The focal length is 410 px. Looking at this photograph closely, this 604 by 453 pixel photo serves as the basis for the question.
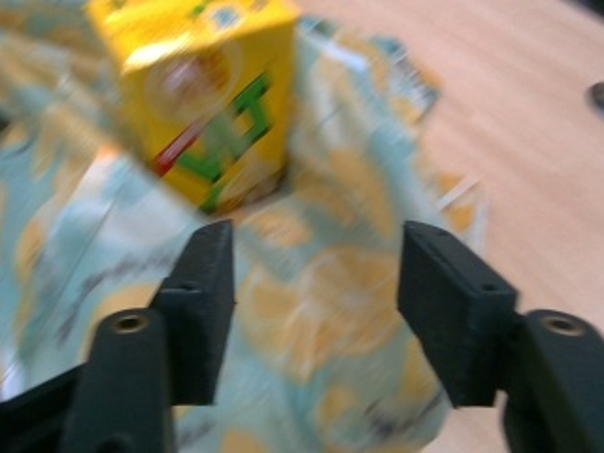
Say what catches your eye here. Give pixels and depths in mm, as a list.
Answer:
- cloth (308,312): 190 mm
- carton (204,95): 149 mm

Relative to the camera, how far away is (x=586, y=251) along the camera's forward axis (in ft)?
0.79

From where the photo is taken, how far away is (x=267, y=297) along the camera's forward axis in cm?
19.2

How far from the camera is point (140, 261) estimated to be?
15.1 cm

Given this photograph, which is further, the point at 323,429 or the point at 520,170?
the point at 520,170

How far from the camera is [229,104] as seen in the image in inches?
6.33

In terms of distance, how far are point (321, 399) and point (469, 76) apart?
0.25 metres

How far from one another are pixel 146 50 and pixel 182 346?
98mm

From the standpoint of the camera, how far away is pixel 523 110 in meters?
0.29

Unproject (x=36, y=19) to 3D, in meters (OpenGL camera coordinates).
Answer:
(-0.139, 0.108, -0.206)

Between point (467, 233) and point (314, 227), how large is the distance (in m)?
0.09

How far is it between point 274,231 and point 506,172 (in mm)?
156

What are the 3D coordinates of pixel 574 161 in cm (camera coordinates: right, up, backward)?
(17.7, 4.2, -27.4)

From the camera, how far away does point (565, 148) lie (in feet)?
0.92

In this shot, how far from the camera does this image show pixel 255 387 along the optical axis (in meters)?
0.17

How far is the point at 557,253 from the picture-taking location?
0.24m

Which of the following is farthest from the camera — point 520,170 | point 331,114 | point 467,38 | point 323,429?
point 467,38

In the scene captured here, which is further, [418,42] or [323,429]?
[418,42]
